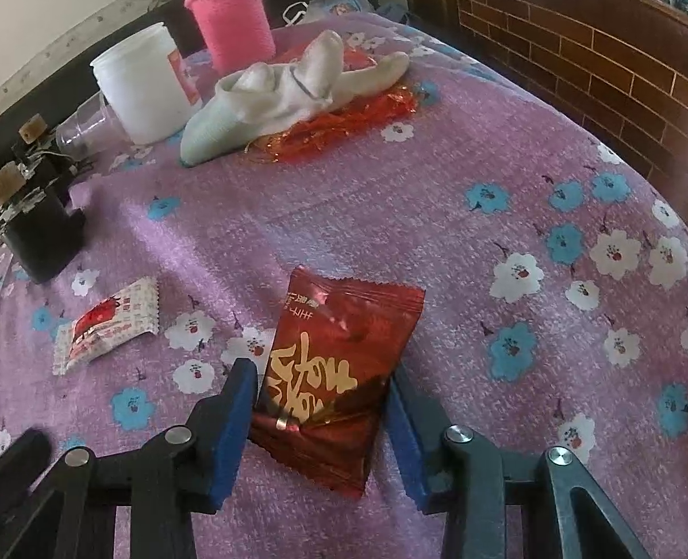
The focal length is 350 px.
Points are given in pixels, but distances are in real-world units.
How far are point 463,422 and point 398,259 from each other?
3.04 inches

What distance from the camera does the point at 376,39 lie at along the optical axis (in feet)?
0.98

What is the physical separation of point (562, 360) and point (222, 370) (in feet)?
0.46

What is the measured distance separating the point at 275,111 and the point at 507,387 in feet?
0.64

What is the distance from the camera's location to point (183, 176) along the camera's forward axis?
8.42 inches

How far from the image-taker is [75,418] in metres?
0.14

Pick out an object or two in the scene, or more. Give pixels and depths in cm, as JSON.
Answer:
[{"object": "tabletop", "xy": [422, 201], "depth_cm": 17.6}, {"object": "red packet", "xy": [334, 375], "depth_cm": 11.2}]

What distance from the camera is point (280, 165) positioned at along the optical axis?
205mm

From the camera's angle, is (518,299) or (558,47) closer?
(518,299)

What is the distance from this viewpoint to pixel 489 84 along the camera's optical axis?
0.625ft

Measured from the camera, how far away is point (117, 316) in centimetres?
15.6

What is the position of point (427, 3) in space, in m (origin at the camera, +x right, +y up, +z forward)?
(0.351, 1.060, 1.037)

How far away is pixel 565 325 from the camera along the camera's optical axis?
12.4 centimetres

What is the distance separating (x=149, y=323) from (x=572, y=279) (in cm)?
19.9

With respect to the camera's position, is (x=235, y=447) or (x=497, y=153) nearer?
(x=235, y=447)

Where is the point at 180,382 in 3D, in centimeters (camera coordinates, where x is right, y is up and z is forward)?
(-7.2, -4.6, 14.1)

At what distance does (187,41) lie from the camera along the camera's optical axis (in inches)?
38.69

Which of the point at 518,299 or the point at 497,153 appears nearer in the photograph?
the point at 518,299
